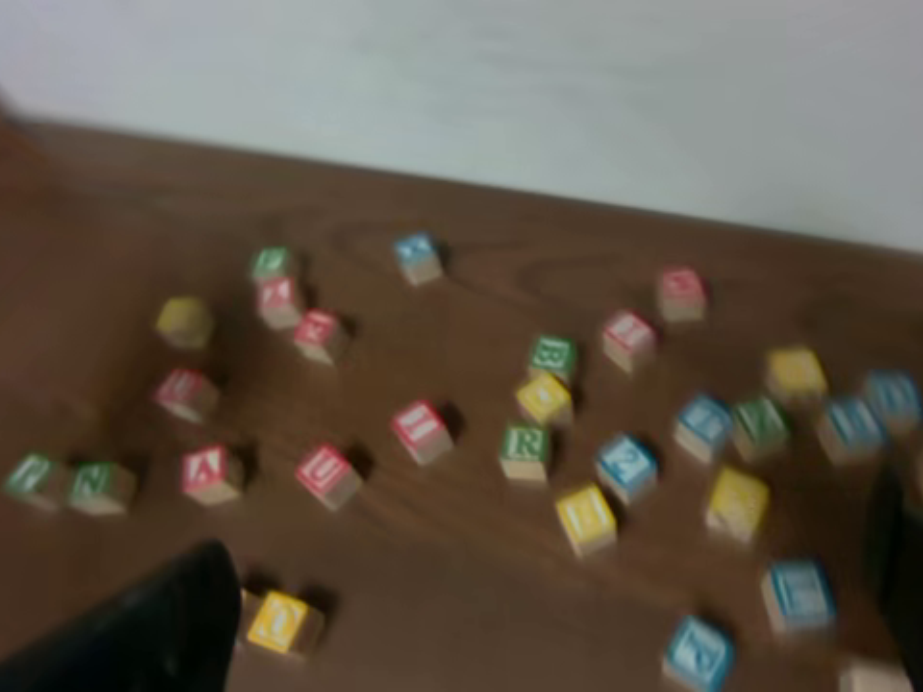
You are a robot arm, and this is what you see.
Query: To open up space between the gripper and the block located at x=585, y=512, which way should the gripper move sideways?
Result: left
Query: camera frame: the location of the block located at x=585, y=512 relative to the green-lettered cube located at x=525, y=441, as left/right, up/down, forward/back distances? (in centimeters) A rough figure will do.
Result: right 4; down 4; back 3
